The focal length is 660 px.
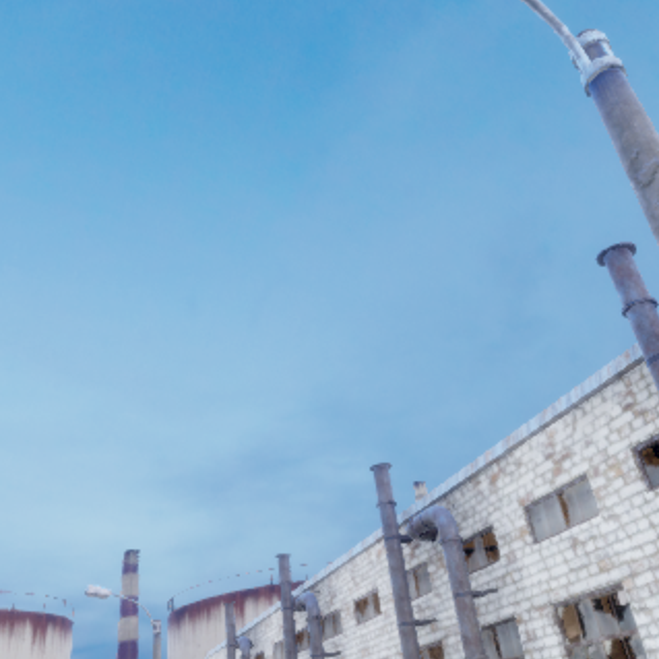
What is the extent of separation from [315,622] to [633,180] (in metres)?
30.3

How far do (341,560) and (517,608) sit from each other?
1275 cm

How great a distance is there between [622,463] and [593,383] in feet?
6.43

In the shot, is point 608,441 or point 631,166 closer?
point 631,166

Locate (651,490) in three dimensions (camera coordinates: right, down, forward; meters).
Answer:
(7.15, 3.53, 14.47)

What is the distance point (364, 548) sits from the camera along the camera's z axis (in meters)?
27.9

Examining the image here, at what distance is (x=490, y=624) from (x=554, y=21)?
62.8 feet

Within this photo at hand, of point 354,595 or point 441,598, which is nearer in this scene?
point 441,598

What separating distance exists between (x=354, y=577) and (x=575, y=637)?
513 inches

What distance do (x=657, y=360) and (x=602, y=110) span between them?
10016mm

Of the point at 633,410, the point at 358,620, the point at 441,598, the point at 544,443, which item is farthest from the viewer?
the point at 358,620

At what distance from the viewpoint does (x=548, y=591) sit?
1737 cm

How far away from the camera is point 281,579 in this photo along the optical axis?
35.2 m

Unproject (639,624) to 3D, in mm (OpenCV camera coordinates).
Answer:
(6832, 6451, 14506)

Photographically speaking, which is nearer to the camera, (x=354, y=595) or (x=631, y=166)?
(x=631, y=166)

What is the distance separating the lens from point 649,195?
3.82 m

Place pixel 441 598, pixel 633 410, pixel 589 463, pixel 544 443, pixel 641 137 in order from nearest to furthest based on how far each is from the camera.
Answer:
pixel 641 137 < pixel 633 410 < pixel 589 463 < pixel 544 443 < pixel 441 598

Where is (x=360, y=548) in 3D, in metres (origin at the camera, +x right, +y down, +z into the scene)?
(1.38, 9.18, 28.26)

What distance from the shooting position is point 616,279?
14.0 meters

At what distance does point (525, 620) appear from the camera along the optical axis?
18.2 meters

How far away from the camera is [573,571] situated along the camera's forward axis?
1654cm

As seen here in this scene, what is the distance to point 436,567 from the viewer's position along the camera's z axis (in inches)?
897

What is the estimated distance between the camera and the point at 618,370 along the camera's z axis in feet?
49.4
